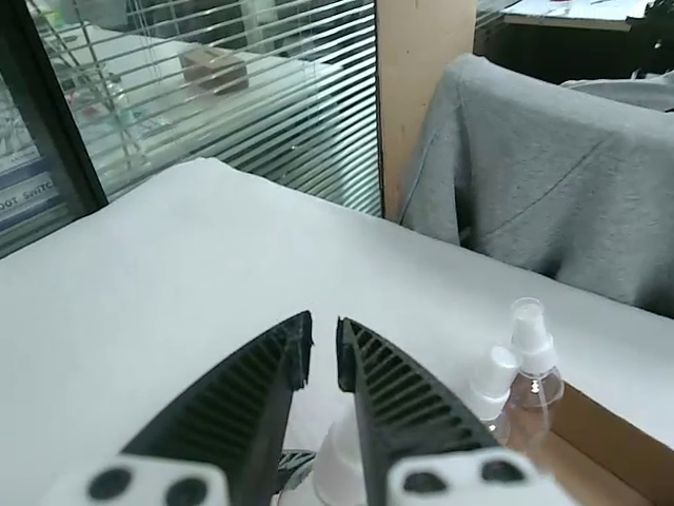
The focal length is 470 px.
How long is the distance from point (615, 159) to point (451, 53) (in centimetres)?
99.9

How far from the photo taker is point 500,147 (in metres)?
0.46

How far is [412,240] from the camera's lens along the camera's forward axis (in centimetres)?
57.0

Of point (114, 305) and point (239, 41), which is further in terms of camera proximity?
point (239, 41)

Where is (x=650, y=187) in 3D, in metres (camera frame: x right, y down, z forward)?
(0.237, -0.052, 0.373)

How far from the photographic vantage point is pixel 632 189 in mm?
381

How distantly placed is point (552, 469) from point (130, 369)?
362mm

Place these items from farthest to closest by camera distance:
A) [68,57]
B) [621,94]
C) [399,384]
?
[68,57] → [621,94] → [399,384]

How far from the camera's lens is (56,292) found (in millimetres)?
541

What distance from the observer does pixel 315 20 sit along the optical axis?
1.06 m

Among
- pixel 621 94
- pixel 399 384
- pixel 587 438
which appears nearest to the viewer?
pixel 399 384

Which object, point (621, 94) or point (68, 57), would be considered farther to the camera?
point (68, 57)

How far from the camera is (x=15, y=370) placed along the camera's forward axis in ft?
1.47

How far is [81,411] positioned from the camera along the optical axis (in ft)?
1.33

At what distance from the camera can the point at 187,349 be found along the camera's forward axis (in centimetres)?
45.3

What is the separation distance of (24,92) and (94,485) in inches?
30.33

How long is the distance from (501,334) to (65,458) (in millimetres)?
378

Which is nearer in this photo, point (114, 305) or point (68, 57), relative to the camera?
point (114, 305)

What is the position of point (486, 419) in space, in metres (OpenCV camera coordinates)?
(0.073, 0.087, 0.250)

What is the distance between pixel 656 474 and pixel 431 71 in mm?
1106

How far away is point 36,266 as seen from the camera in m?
0.59

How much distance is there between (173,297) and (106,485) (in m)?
0.47

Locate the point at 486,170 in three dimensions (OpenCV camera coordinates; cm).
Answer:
(14.1, -8.5, 48.6)
